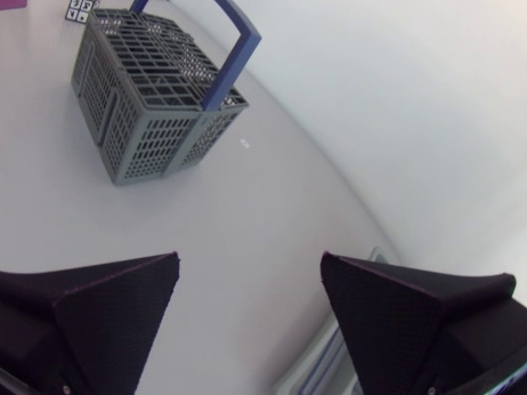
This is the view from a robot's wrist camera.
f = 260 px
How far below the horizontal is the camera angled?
37 deg
